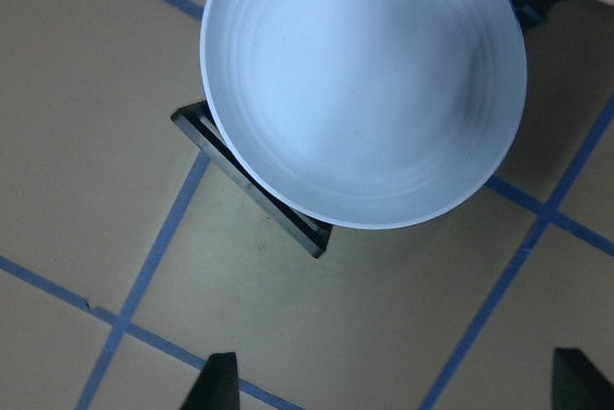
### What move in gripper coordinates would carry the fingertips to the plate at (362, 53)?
0.7 centimetres left; 11.8 centimetres up; 18.6 centimetres forward.

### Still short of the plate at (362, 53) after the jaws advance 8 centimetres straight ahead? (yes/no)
Yes.

